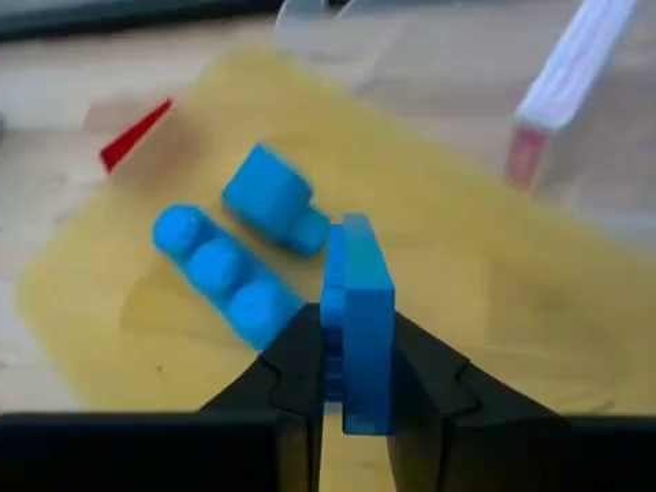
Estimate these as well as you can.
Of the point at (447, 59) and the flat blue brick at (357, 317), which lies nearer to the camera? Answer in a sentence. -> Looking at the point at (447, 59) and the flat blue brick at (357, 317), what sits nearer the lens is the flat blue brick at (357, 317).
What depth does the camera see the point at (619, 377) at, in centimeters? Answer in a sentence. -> The z-distance from the camera to the point at (619, 377) is 20.2 cm.
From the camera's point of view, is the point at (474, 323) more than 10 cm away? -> yes
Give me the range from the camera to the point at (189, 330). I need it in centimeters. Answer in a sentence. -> Relative to the camera, the point at (189, 330) sits at a depth of 26.1 cm.
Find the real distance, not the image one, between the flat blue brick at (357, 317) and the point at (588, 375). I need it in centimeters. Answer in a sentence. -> Between the flat blue brick at (357, 317) and the point at (588, 375), the distance is 17.3 cm.
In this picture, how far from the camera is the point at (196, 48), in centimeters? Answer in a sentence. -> The z-distance from the camera to the point at (196, 48) is 34.3 cm.
